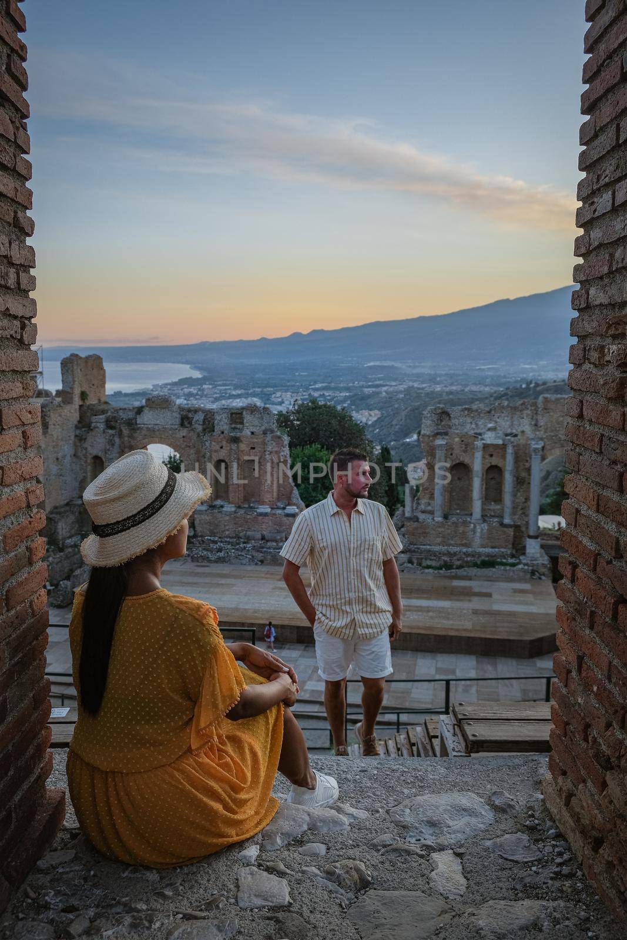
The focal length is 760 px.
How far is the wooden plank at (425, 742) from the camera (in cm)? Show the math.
Edge pixels: (426, 723), (426, 757)
True size ≈ 30.3 cm
Apparent size = 757 - 723 = 34 px
Depth = focal length · true size / apparent size = 760 · 30.3 / 34 = 677.3 cm
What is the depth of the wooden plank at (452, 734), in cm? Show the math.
Edge pixels: (450, 715), (450, 758)
True size ≈ 32.5 cm
Apparent size = 758 - 715 = 43 px
Depth = focal length · true size / apparent size = 760 · 32.5 / 43 = 574.4 cm
